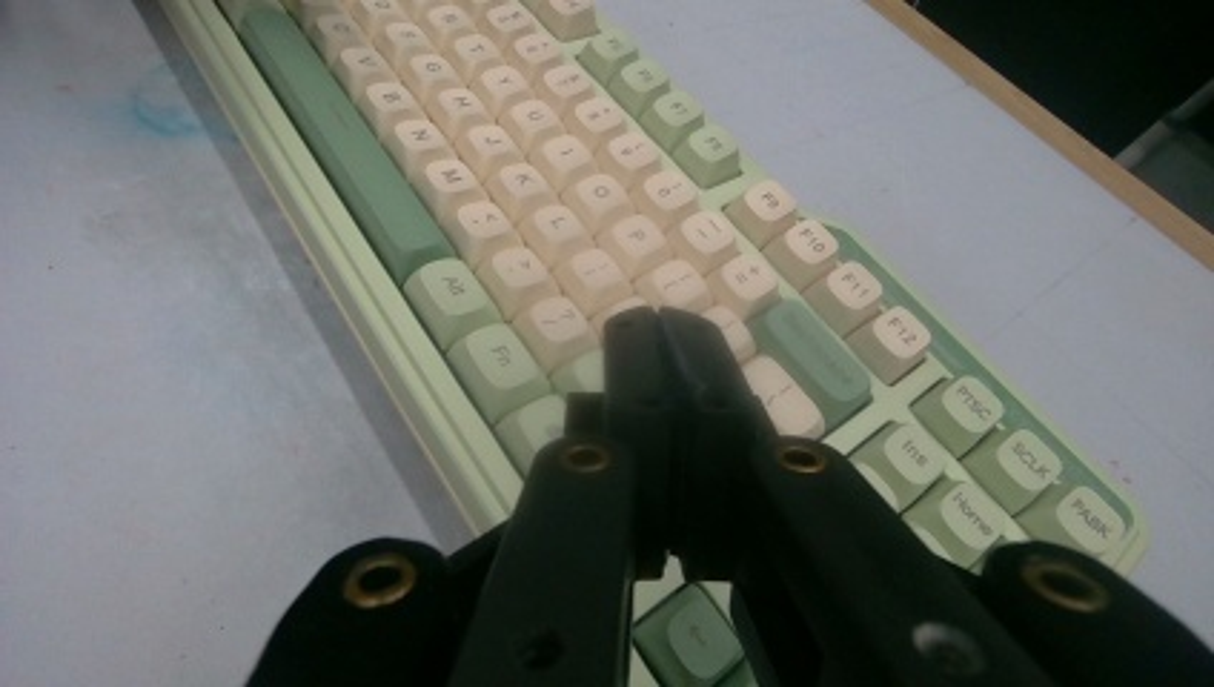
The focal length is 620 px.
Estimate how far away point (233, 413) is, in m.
0.156
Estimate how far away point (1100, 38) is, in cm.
133.2
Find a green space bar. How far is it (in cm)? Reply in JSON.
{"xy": [402, 233], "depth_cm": 16.6}
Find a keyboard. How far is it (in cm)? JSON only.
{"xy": [519, 193], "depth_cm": 18.2}
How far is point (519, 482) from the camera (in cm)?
14.1
